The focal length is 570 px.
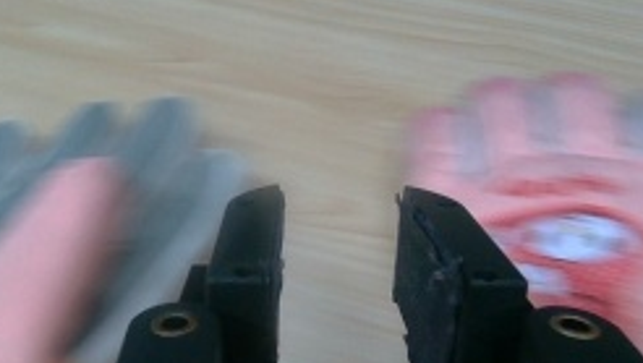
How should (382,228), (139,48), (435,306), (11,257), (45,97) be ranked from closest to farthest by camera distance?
(435,306)
(11,257)
(382,228)
(45,97)
(139,48)

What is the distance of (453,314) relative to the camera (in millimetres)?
77

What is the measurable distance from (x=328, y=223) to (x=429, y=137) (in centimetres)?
5.2

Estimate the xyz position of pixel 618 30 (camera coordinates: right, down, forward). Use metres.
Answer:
(0.152, -0.077, 0.306)

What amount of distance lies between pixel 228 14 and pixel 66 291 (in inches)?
7.71

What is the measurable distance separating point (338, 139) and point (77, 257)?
12.8cm

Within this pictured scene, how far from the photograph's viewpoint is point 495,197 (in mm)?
192

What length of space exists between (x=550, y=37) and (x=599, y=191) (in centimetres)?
14.4

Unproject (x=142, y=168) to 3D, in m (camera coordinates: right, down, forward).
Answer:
(-0.067, -0.005, 0.210)

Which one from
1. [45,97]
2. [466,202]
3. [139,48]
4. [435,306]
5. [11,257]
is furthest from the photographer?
[139,48]

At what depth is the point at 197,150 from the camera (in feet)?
0.830

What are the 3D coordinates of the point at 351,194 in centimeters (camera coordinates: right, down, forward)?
(1.2, 0.6, 23.9)

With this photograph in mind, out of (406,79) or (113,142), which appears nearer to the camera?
(113,142)

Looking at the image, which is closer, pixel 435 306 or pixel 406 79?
pixel 435 306

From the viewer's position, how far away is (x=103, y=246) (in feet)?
0.594

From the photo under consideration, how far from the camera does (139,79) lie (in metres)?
0.282

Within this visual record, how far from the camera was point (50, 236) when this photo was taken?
0.167m

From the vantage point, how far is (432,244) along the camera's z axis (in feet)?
0.289

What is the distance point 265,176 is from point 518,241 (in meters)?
0.108

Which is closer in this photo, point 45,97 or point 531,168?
point 531,168

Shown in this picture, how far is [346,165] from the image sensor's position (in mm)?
248

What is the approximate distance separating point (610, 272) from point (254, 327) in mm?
131

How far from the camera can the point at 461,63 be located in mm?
289
